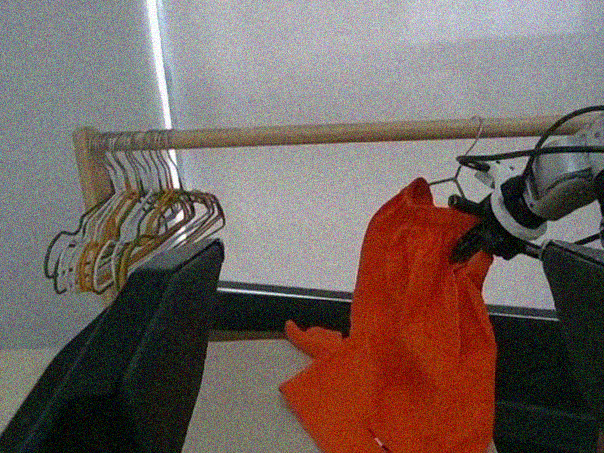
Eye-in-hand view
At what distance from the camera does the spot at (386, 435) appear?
approximately 49.8 cm
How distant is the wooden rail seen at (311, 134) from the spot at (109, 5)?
approximately 48.5 cm
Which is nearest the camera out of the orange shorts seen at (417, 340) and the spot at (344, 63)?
the orange shorts seen at (417, 340)
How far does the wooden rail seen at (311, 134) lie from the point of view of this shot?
approximately 66.5 cm
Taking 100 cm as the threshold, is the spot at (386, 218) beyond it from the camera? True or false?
false
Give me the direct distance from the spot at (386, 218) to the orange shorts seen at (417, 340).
approximately 15.1 cm
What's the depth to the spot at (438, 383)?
approximately 51.0 cm
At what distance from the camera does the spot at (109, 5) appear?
approximately 87.6 cm
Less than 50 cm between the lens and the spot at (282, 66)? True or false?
false
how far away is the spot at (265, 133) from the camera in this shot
approximately 69.9 cm
